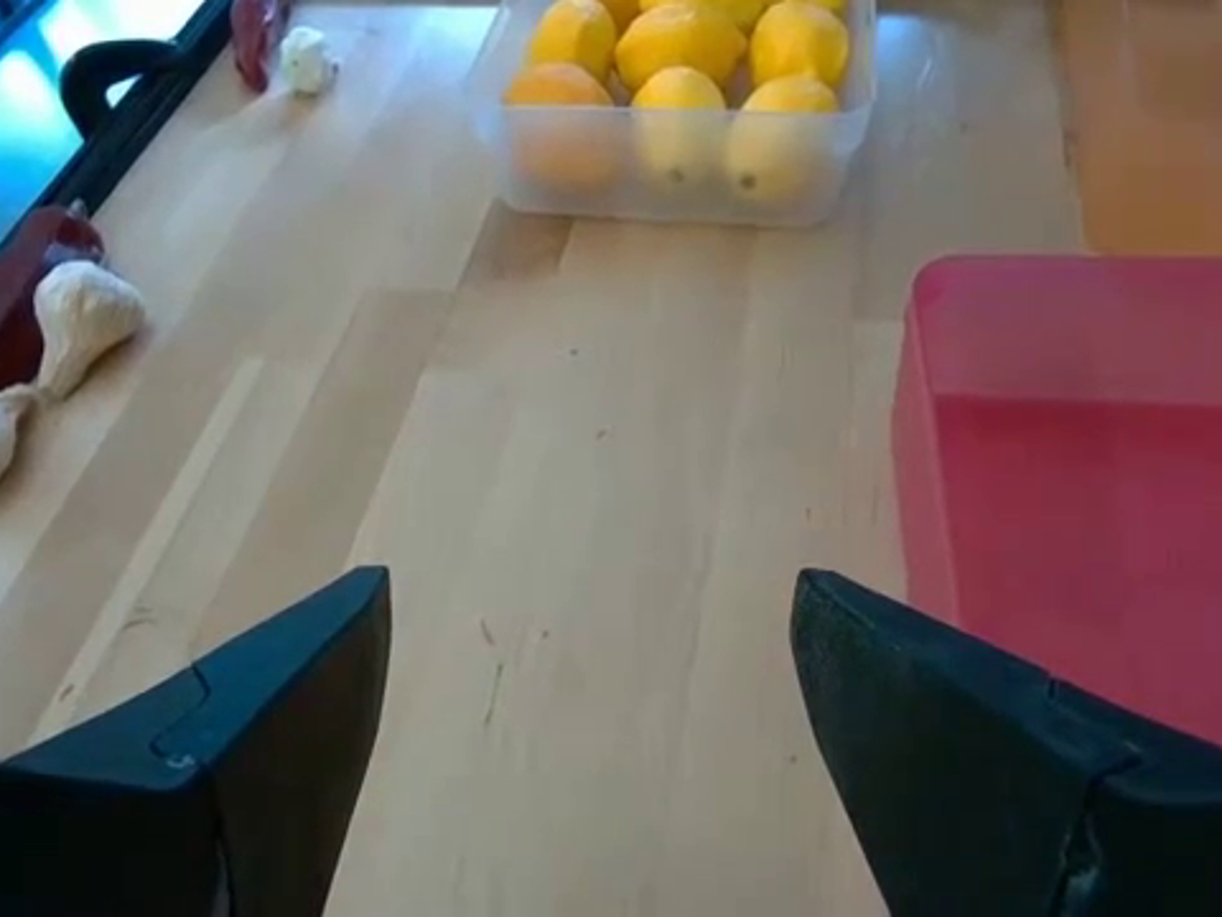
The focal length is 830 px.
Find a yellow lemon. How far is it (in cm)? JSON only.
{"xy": [678, 138], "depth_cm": 37.3}
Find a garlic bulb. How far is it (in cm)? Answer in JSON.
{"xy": [90, 304], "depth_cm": 38.9}
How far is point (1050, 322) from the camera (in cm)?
30.0
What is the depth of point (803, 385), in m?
0.349
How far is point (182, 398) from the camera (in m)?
0.394
